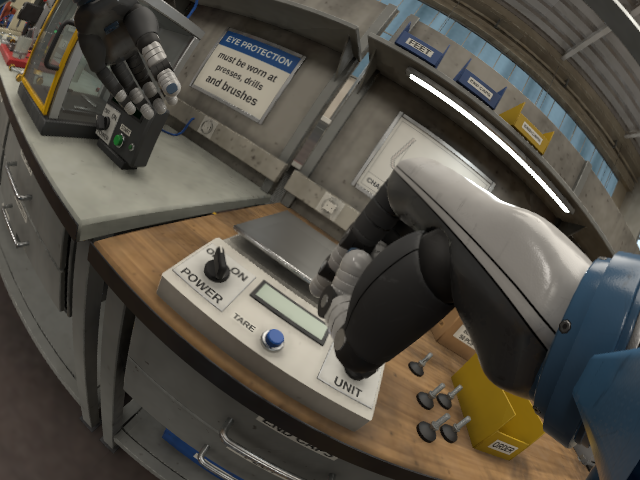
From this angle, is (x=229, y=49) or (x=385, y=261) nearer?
(x=385, y=261)

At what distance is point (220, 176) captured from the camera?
85.3 centimetres

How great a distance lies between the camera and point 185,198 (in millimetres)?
552

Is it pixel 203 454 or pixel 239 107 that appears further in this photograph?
pixel 239 107

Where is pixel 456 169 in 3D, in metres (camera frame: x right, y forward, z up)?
(0.498, 0.874, 0.257)

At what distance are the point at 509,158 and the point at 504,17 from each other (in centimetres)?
428.4

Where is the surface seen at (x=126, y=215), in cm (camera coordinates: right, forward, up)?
(-32.2, 36.7, 4.1)

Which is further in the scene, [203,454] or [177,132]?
[177,132]

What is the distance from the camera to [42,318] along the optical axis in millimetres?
598

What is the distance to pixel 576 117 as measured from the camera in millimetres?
2723

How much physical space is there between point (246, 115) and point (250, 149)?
16.5 centimetres

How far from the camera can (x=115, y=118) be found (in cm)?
44.0

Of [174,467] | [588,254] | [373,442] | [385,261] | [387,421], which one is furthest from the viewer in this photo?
[588,254]

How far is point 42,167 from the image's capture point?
0.283 m

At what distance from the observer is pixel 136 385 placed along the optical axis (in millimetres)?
352

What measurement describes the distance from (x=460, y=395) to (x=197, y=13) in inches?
71.25

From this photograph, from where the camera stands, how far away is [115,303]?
334 mm

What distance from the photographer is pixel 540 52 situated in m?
2.520

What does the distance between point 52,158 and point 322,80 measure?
909mm

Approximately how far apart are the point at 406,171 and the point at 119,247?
360 millimetres

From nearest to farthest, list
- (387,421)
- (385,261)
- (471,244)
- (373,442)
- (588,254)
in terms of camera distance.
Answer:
(471,244)
(385,261)
(373,442)
(387,421)
(588,254)

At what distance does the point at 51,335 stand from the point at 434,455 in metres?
1.190

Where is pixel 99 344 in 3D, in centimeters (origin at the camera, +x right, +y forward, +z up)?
(-84.0, 72.9, -39.8)
